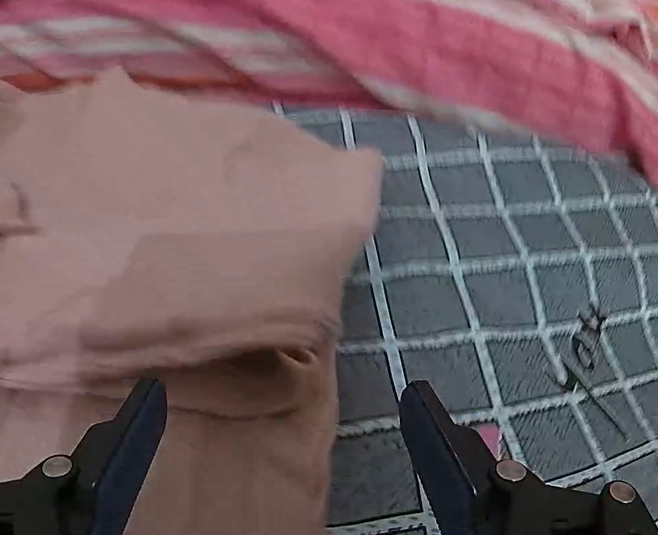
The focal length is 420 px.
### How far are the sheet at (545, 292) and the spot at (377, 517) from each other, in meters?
0.14 m

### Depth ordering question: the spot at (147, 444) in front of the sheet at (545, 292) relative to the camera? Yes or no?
yes

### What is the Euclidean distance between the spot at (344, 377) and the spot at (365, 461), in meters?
0.04 m

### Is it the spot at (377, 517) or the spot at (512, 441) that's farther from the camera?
the spot at (512, 441)

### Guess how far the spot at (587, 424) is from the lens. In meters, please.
0.15 m

